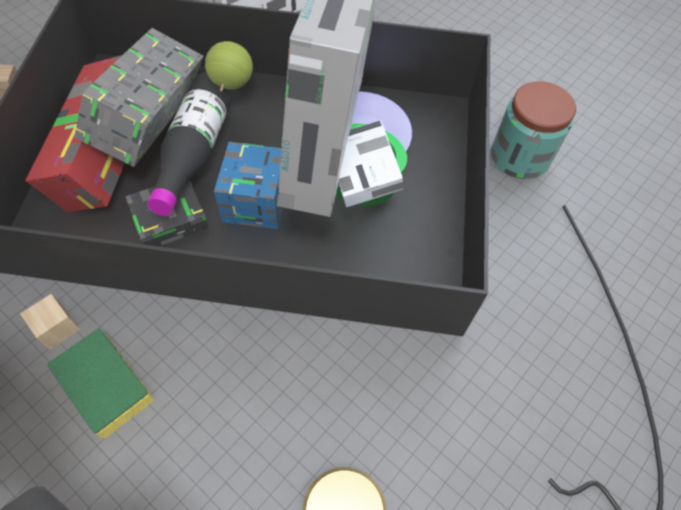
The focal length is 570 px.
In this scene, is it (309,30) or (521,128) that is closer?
(309,30)

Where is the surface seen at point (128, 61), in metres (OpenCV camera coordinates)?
(-0.267, -0.244, 0.720)

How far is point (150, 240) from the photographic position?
0.723 metres

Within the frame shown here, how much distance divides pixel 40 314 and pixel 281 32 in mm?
498

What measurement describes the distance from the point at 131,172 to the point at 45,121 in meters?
0.137

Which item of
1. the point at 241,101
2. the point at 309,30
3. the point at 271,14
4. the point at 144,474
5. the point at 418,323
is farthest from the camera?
the point at 241,101

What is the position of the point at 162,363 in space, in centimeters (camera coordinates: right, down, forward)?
(-20.8, 12.7, 66.9)

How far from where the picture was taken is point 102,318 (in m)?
0.694

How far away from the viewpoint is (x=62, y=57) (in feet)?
2.681

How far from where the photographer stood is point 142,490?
23.67 inches

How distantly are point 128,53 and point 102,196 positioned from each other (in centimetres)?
18.5

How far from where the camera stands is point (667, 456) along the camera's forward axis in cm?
63.3

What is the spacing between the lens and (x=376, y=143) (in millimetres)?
681

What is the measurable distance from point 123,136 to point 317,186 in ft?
0.874

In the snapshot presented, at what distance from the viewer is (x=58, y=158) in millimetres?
708

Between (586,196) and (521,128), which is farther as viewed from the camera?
(586,196)

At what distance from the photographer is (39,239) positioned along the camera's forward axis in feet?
2.042

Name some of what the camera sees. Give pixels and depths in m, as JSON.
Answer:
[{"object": "bottle", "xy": [189, 140], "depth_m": 0.727}, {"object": "box", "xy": [137, 97], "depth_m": 0.686}]
